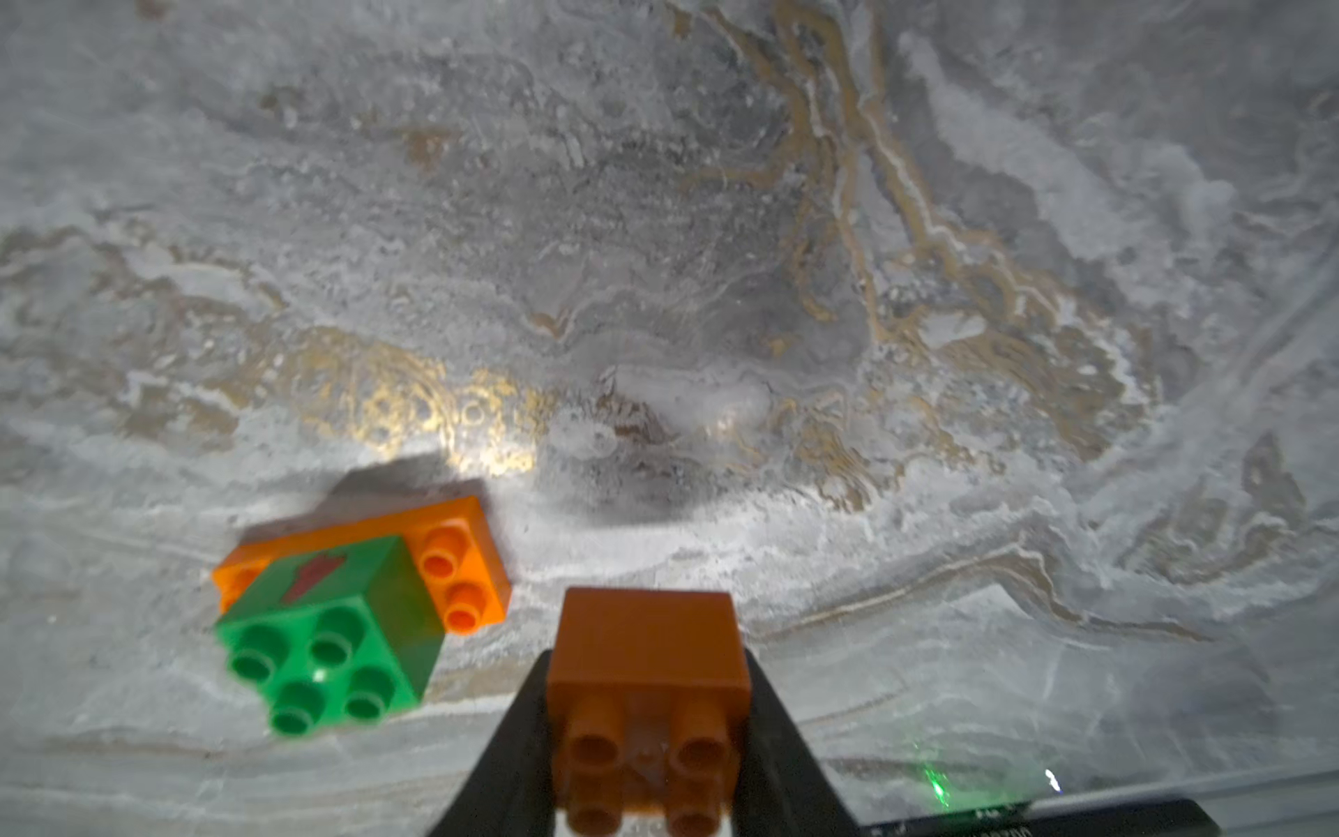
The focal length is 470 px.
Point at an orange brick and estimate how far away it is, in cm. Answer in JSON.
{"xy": [648, 692], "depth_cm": 7.4}
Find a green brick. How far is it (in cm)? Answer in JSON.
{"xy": [332, 632], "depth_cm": 9.5}
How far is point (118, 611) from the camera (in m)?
0.126
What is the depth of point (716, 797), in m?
0.078
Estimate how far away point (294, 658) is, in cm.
9.9
